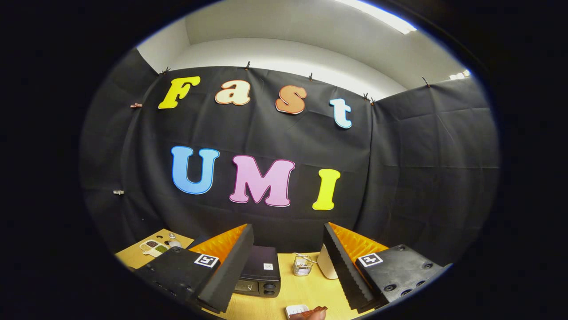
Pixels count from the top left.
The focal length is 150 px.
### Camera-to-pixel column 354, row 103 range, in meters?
1.059 m or so.

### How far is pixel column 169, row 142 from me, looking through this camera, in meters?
Its depth is about 0.682 m.

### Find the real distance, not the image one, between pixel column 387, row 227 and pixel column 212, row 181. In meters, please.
My estimate is 1.215 m.

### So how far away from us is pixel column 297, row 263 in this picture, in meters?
The depth is 0.509 m.

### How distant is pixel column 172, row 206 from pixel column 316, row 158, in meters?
About 0.992 m apart.

